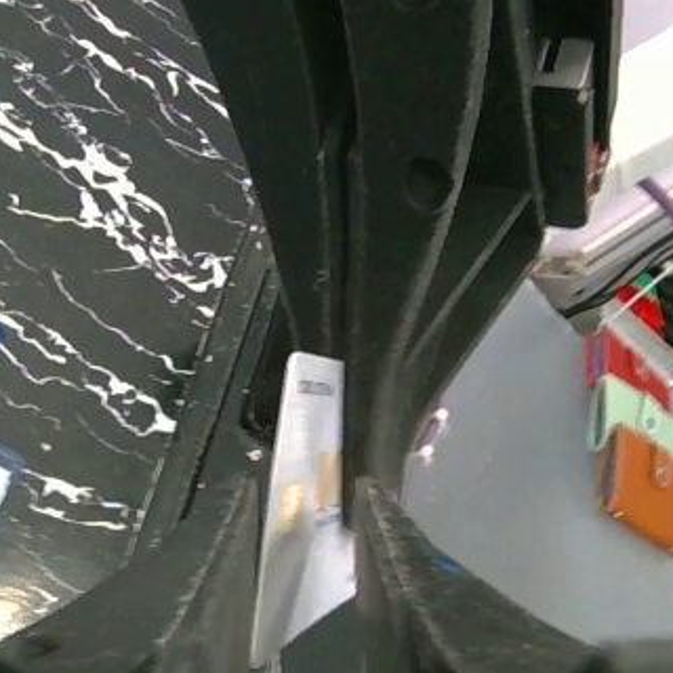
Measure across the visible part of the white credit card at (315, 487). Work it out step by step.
True span ~ 5.3 cm
Opposite edges: (302, 632), (327, 357)
Apparent span = sqrt((327 - 302)**2 + (632 - 357)**2) = 276 px
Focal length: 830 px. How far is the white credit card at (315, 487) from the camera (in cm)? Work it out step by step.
Depth = focal length * true span / apparent span = 830 * 5.3 / 276 = 15.9 cm
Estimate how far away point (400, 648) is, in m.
0.078
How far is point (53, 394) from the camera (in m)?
0.382
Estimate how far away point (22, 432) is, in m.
0.363
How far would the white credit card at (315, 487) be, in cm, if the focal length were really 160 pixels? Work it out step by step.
Depth = focal length * true span / apparent span = 160 * 5.3 / 276 = 3.1 cm
